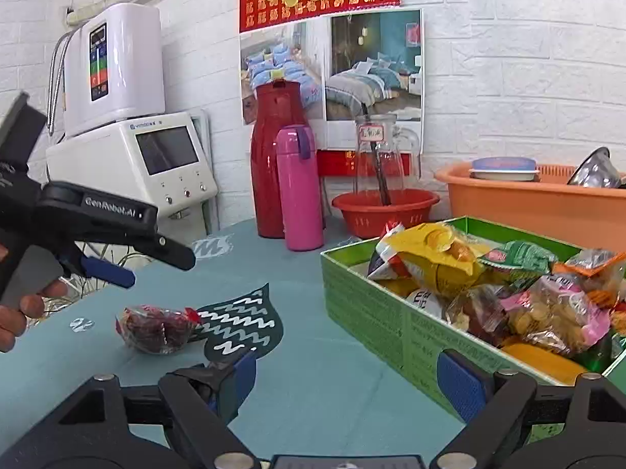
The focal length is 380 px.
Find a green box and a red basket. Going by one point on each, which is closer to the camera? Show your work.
Green box: at (407, 337), depth ≈ 26.8 cm
Red basket: at (365, 217), depth ≈ 60.3 cm
Compare the depths: 26.8 < 60.3
Answer: green box
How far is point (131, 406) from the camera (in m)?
0.076
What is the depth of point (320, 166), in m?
0.757
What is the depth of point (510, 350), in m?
0.234
